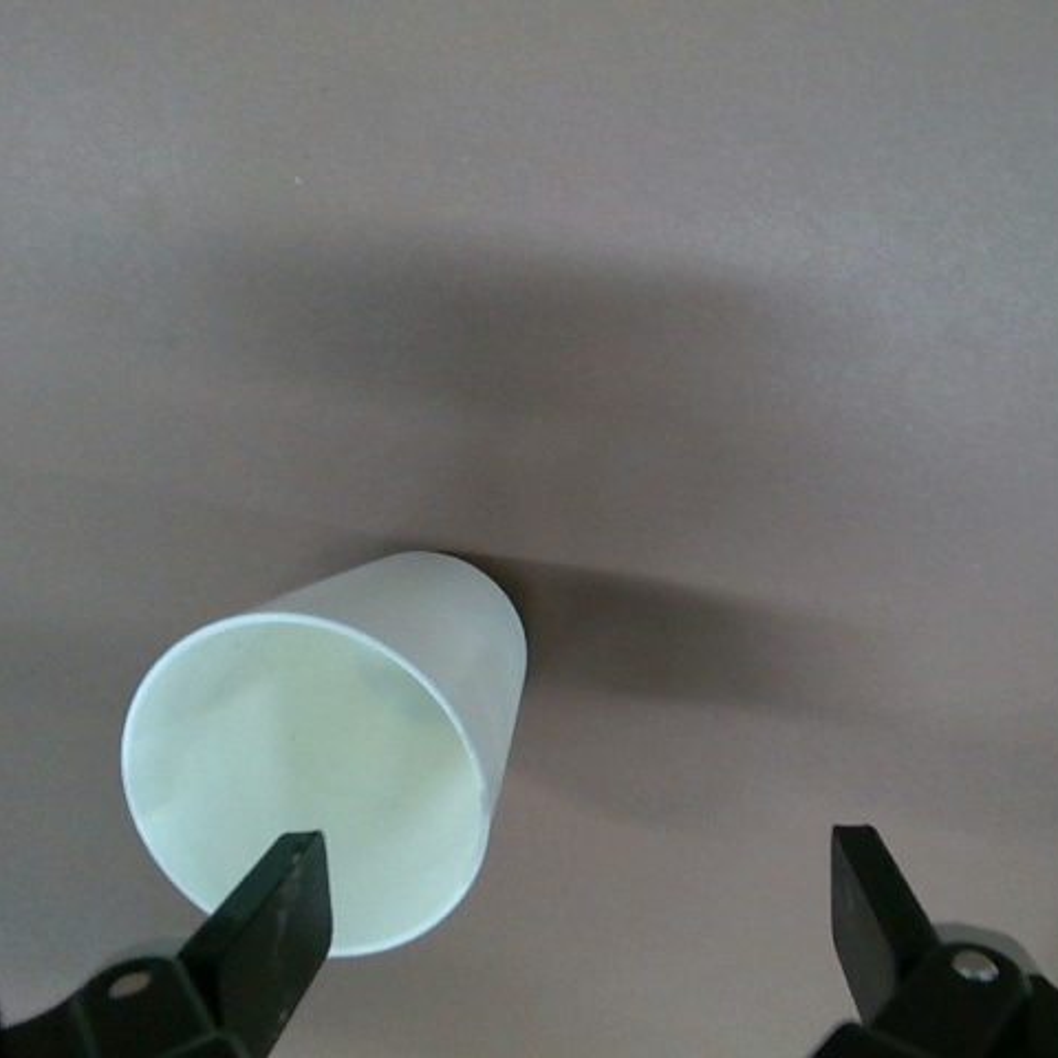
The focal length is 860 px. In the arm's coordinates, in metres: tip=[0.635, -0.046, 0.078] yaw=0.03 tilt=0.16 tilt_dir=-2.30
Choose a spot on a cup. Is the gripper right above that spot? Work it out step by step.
Cup: pixel (333, 761)
Going straight down, the gripper lands at: (626, 676)
Error right in the image ≈ -0.073 m
Error up in the image ≈ -0.013 m
Image right, in the arm's axes = (cos(yaw), sin(yaw)) = (cos(0.03), sin(0.03)) = (1.000, 0.030)
Image up, in the arm's axes = (-sin(yaw), cos(yaw)) = (-0.030, 1.000)
Move = error right × image right + error up × image up = -0.073 × (1.000, 0.030) + (-0.013) × (-0.030, 1.000) = (-0.073, -0.015) m
Target = tip + move = (0.635, -0.046) + (-0.073, -0.015) = (0.562, -0.061) m
Distance to move = √((-0.073)² + (-0.015)²) = 0.075 m
Lined up (within 0.02 m)? 0.075 ≥ 0.02, so no
